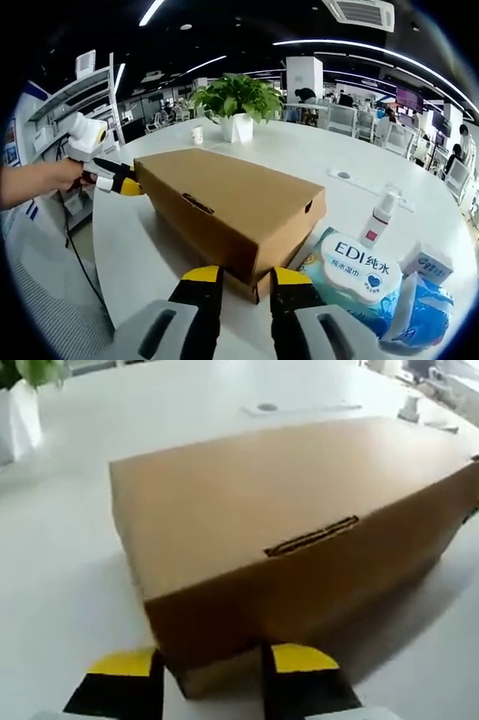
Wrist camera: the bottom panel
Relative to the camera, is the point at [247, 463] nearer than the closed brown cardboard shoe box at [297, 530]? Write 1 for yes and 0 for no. 0
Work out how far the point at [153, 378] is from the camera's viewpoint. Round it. Looks like 66 cm.
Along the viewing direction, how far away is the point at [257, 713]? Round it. The point at [257, 713] sits about 17 cm away.
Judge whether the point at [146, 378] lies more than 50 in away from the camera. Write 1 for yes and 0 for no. 0
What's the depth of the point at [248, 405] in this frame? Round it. Estimated at 52 cm.
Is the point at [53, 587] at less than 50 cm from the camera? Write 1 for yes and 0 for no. 1
